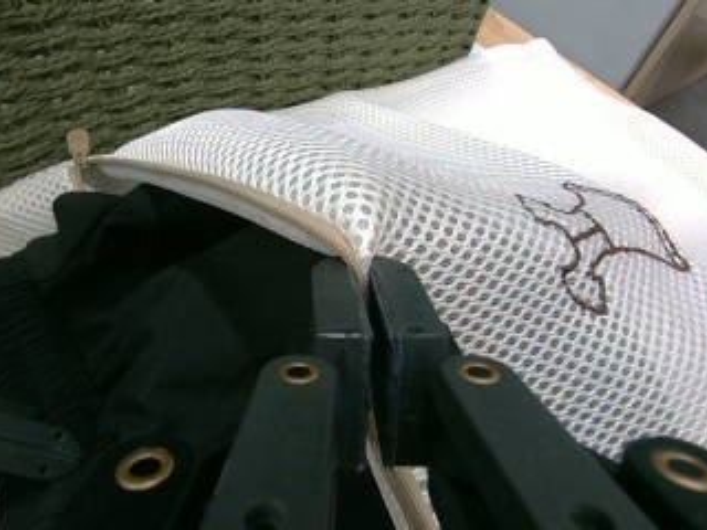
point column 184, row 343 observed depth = 17.0 cm.
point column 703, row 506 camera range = 5.2 cm.
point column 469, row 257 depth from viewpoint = 13.0 cm.
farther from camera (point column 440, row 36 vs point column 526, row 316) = Point column 440, row 36.
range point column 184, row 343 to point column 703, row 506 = 15.3 cm.
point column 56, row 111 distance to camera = 21.0 cm.
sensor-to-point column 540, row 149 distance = 33.2 cm.
